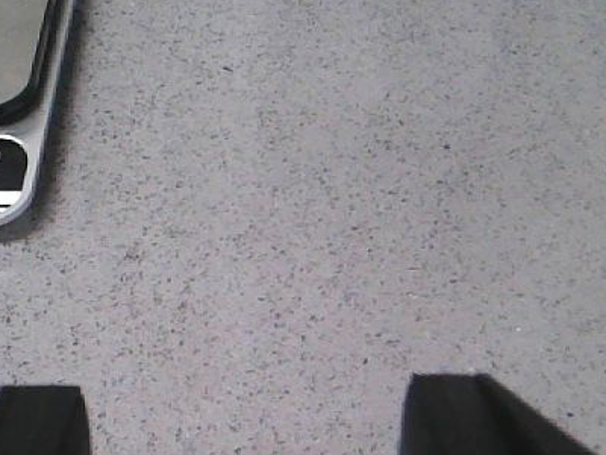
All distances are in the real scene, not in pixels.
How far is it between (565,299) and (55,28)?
0.941ft

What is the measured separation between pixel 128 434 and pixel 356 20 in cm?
27.8

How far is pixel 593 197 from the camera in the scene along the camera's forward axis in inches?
14.84

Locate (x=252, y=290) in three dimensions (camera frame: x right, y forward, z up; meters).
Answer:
(-0.022, 0.329, -0.028)

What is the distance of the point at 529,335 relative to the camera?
1.073 ft

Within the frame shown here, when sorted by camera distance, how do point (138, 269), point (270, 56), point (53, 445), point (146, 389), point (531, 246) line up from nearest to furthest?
point (53, 445) → point (146, 389) → point (138, 269) → point (531, 246) → point (270, 56)

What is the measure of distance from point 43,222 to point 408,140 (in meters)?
0.19

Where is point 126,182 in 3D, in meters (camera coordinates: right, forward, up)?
(-0.086, 0.359, 0.022)

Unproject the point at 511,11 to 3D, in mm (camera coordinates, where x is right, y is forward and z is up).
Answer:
(122, 461, 128)

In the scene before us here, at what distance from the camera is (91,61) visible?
0.41 meters

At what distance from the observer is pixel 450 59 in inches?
16.98

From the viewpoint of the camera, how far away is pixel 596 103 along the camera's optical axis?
0.42 meters

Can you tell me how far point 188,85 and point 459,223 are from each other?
16.1cm

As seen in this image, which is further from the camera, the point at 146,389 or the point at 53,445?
the point at 146,389

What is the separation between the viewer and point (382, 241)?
351mm

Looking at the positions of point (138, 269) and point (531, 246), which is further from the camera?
point (531, 246)

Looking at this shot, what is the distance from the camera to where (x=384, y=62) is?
0.43 m

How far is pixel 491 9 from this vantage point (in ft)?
1.51

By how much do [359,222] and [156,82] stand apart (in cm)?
13.9

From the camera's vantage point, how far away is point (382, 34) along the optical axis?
44.1 cm

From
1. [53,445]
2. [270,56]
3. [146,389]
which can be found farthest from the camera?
[270,56]

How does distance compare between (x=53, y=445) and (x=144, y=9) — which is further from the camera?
(x=144, y=9)
